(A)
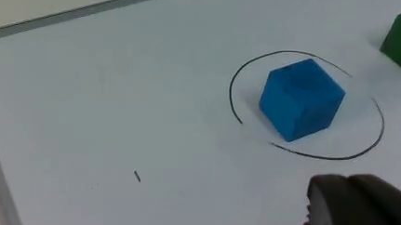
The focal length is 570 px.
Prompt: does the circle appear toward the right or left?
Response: Right

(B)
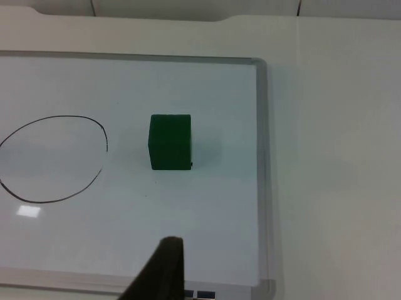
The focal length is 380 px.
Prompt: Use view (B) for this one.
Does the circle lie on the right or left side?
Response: Left

